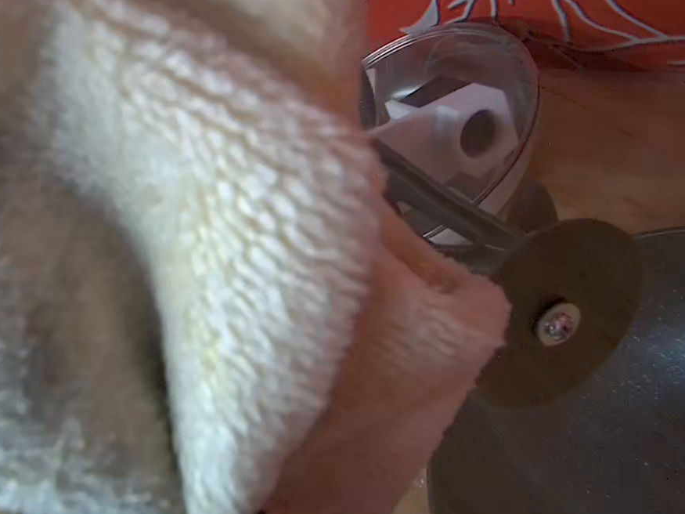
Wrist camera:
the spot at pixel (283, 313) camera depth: 66 mm.
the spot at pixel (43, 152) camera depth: 55 mm.
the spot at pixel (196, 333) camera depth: 68 mm.
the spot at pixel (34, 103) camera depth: 51 mm.
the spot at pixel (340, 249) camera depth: 63 mm.
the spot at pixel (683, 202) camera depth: 537 mm.
